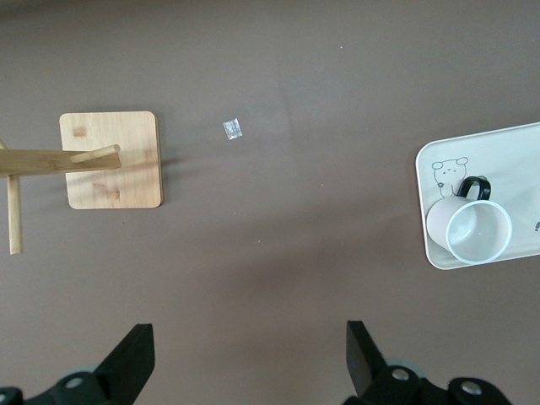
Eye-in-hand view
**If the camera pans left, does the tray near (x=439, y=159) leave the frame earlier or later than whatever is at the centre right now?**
earlier

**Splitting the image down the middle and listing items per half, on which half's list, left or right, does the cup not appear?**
left

